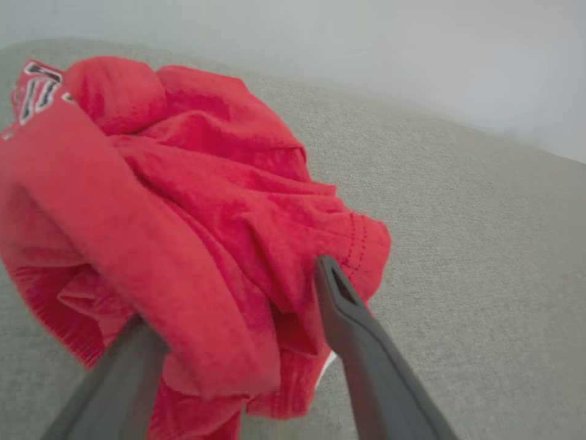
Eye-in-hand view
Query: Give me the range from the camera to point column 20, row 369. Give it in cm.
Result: 10
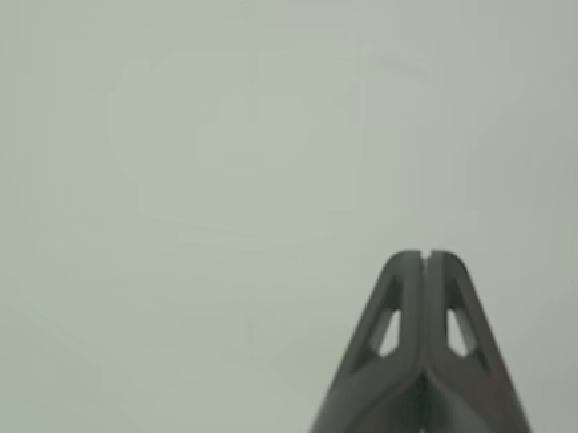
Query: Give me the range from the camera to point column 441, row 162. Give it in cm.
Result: 59
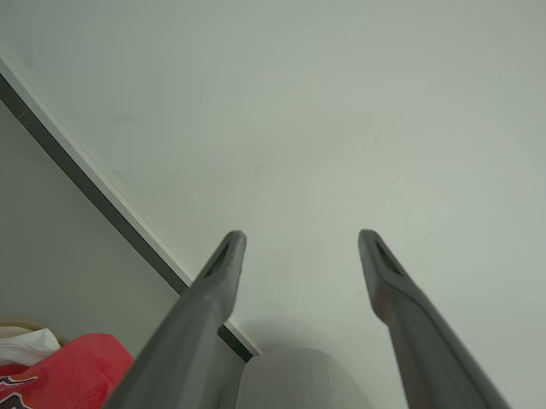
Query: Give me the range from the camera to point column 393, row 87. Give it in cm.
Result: 50
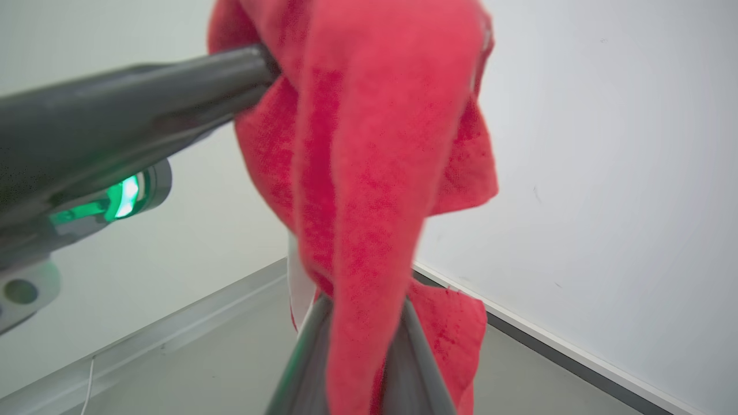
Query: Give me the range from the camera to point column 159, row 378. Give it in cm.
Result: 54
